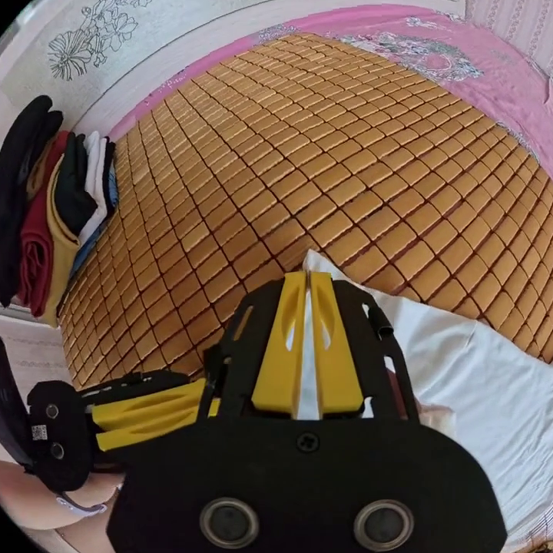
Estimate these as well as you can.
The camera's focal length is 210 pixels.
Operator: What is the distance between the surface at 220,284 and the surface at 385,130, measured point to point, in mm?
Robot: 252 millimeters
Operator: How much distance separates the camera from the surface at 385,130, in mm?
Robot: 197 millimeters
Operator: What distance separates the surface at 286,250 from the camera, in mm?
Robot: 193 millimeters
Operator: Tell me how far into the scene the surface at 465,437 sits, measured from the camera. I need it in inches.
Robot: 4.2 inches
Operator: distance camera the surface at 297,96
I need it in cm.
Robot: 24.4 centimeters
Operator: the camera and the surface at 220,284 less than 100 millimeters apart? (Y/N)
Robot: N
